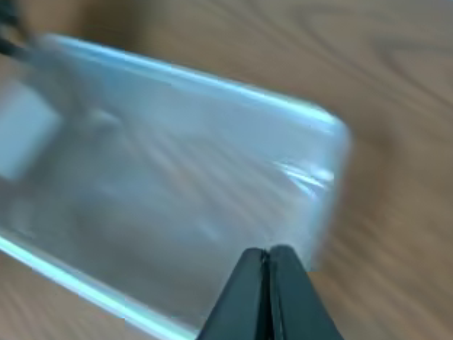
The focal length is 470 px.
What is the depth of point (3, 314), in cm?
40.8
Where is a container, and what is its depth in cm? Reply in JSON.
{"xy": [148, 180], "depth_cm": 45.9}
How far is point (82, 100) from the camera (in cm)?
52.8
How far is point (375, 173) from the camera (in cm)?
42.1
